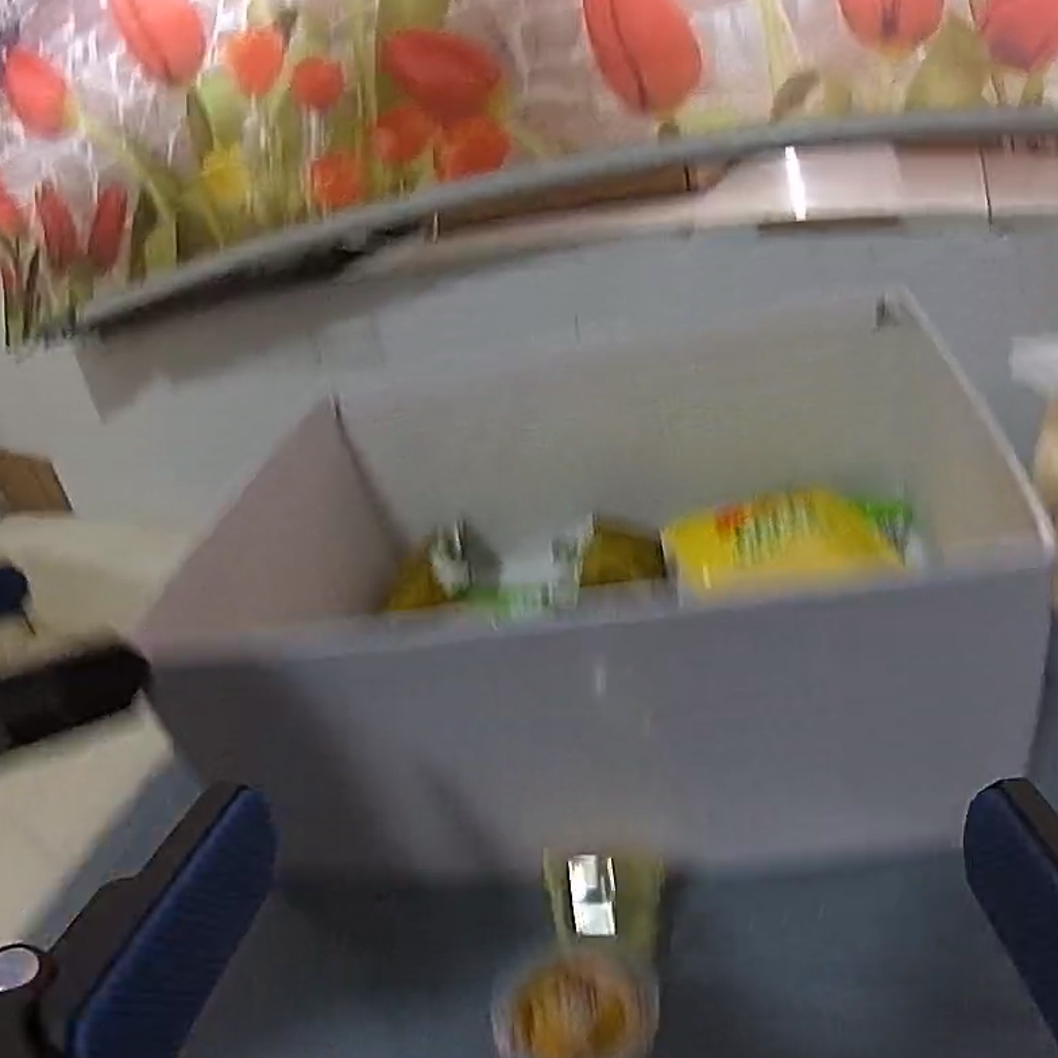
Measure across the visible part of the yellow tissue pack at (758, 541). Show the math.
Real size ≈ 9.5 cm
Edges: (668, 554), (879, 526)
Size in the image = √((879 − 668)² + (554 − 526)²) = 213 px
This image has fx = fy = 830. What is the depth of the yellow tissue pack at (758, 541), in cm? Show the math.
Depth = focal length × real size / size in the image = 830 × 9.5 / 213 = 37.0 cm
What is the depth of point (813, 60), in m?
0.39
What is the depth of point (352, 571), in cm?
40.4
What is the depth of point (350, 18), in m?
0.44
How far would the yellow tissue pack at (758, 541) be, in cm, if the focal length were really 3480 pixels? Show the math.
Depth = focal length × real size / size in the image = 3480 × 9.5 / 213 = 155.2 cm
